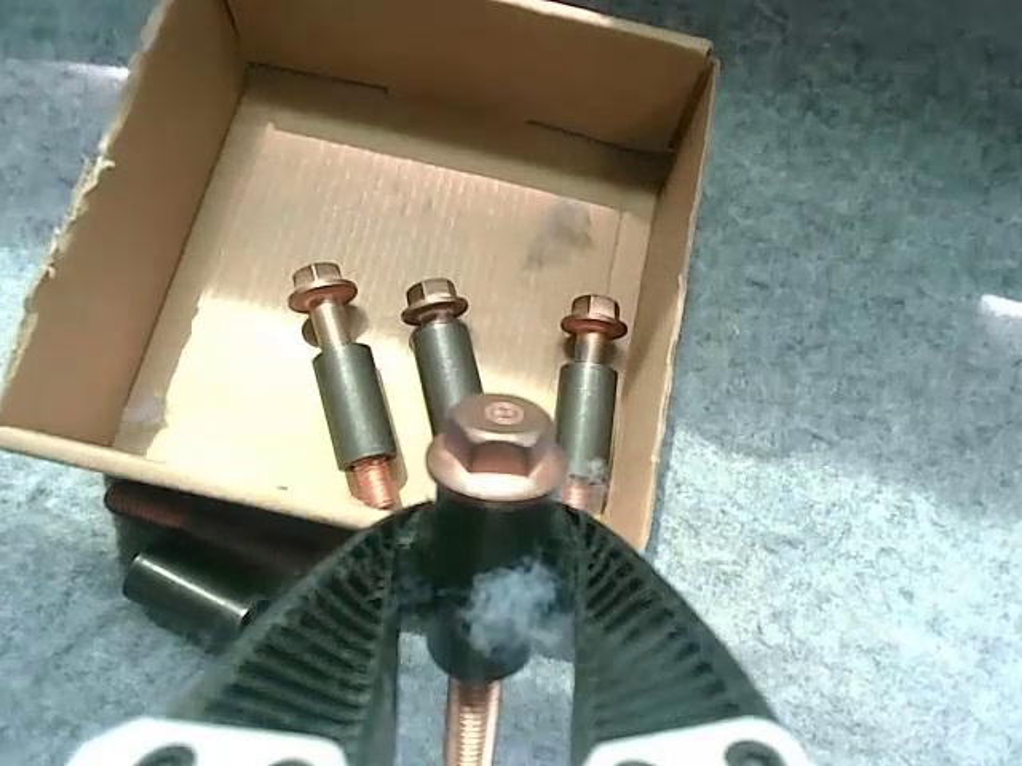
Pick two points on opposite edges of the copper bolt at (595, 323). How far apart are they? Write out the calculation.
True size: about 2.1 cm
Edges: (575, 359), (610, 298)
Apparent size = sqrt((610 - 575)^2 + (359 - 298)^2) = 70 px
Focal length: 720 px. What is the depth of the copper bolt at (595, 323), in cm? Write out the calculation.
Distance = focal length * true size / apparent size = 720 * 2.1 / 70 = 21.6 cm
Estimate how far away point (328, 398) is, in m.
0.208
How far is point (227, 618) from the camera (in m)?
0.191
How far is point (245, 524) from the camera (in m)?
0.205
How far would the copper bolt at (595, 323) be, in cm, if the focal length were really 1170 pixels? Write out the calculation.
Distance = focal length * true size / apparent size = 1170 * 2.1 / 70 = 35.1 cm
